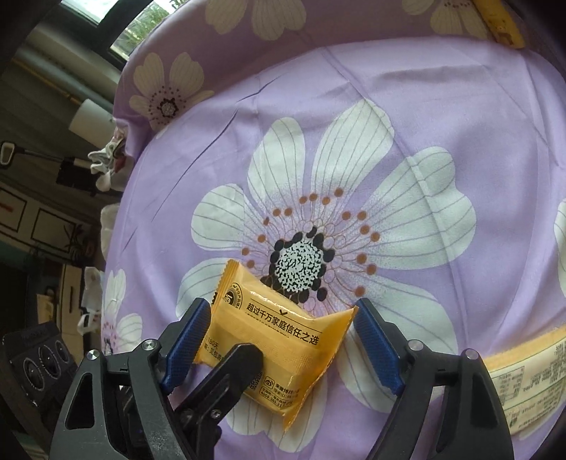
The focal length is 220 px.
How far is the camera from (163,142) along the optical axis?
0.300 metres

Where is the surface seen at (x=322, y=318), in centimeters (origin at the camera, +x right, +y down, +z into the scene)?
(1.9, 3.6, 9.8)

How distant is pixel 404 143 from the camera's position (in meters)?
0.123

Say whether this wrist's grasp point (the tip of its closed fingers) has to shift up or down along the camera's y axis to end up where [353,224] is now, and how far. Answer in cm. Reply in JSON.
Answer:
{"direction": "up", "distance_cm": 4.7}

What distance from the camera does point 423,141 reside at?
116mm

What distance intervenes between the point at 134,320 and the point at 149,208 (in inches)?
5.60

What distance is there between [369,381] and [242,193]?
165 mm

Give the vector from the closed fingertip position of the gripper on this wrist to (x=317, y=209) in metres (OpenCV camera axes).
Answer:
(0.023, -0.058, 0.013)

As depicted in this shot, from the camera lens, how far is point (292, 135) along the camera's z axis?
17.0cm

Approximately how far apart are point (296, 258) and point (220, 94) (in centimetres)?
28.4

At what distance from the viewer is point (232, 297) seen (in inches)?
4.89

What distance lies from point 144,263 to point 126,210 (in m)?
0.142

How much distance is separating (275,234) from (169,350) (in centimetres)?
10.2

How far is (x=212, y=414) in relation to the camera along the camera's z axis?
6.7 cm

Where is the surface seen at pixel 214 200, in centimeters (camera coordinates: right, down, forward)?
(-6.1, -3.8, 19.1)

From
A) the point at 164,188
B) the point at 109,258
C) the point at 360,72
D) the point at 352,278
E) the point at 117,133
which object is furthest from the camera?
the point at 117,133

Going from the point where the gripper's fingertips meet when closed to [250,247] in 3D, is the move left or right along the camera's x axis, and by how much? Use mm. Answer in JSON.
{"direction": "left", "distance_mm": 24}

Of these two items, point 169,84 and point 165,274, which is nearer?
point 165,274

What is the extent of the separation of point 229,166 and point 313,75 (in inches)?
5.48

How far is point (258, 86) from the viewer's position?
0.737 ft

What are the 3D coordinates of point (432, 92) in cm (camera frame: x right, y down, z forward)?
(12.8, -12.7, 11.9)

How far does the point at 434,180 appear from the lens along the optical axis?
0.108m

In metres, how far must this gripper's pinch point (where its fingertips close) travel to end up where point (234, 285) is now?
0.032

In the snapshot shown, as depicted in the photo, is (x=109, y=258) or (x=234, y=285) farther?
(x=109, y=258)

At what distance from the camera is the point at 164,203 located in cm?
23.2

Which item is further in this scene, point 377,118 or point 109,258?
point 109,258

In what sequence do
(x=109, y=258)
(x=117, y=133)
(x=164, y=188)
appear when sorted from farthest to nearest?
(x=117, y=133) > (x=109, y=258) > (x=164, y=188)
